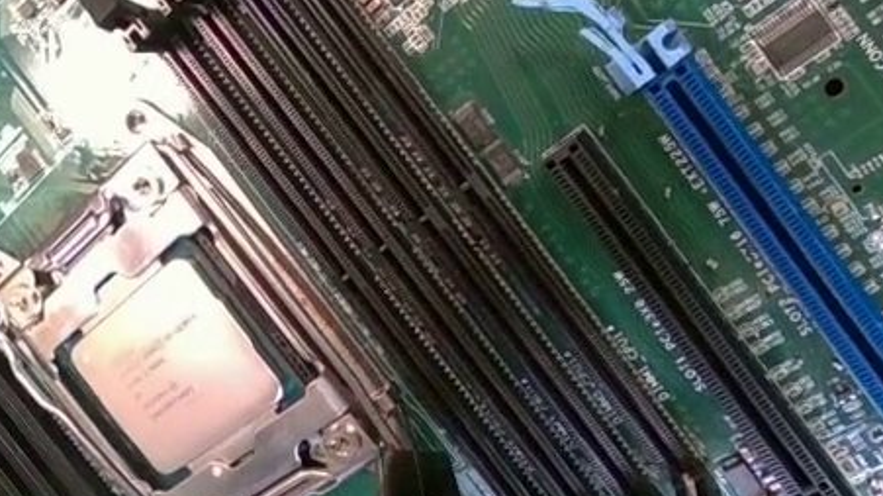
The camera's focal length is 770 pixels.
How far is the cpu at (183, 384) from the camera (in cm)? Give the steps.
True size ≈ 3.9 cm
Edge pixels: (120, 302), (226, 441)
Size in the image = √((226 - 120)² + (441 - 302)²) = 175 px
Distance = focal length × true size / size in the image = 770 × 3.9 / 175 = 17.2 cm
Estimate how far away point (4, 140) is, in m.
0.178
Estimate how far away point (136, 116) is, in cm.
16.6
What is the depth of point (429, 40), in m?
0.143
